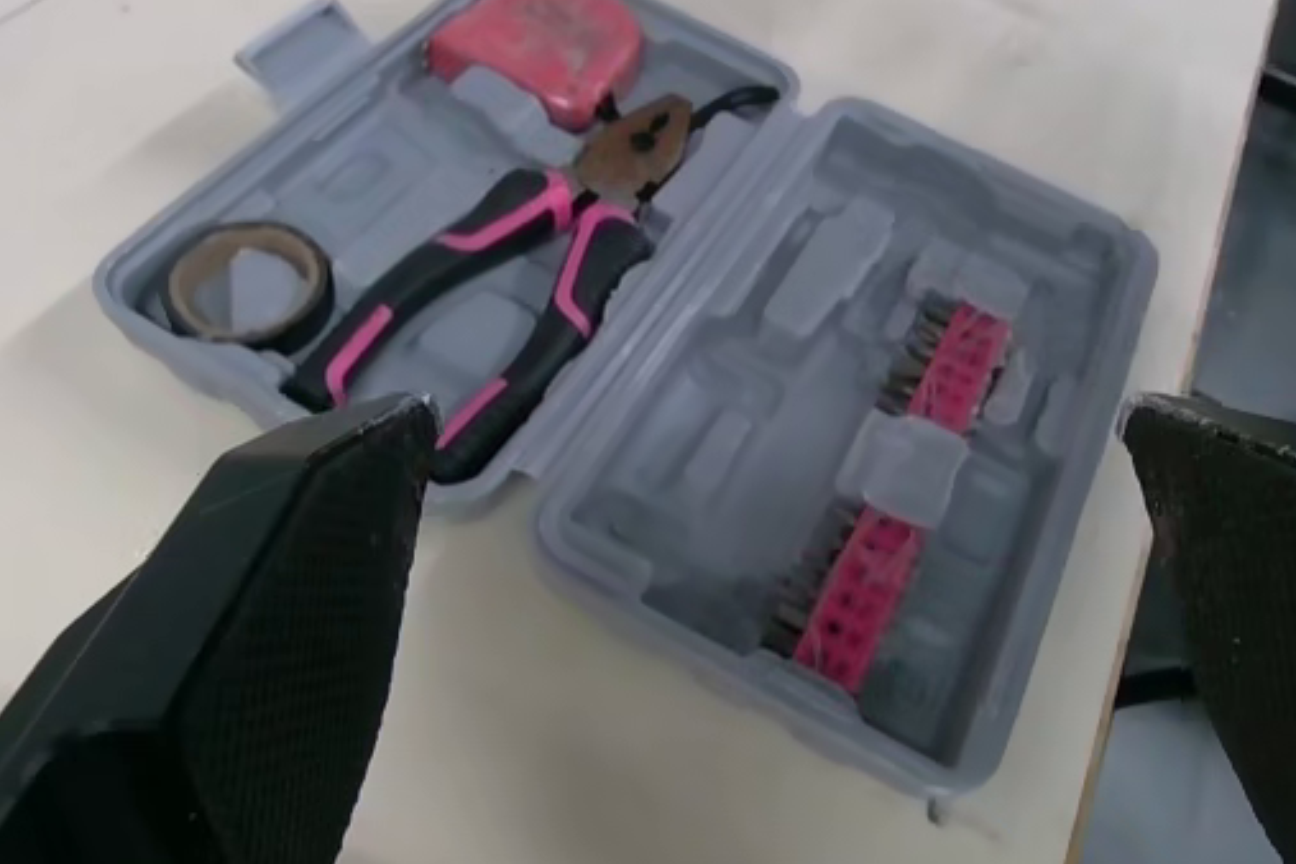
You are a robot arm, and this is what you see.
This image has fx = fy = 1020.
Query: Would the dark tape roll be in the half of this photo touching the neighbouring image if the neighbour went on the right?
Result: No
Query: If only the left half of the picture were kept, would the dark tape roll be cropped out?
Result: No
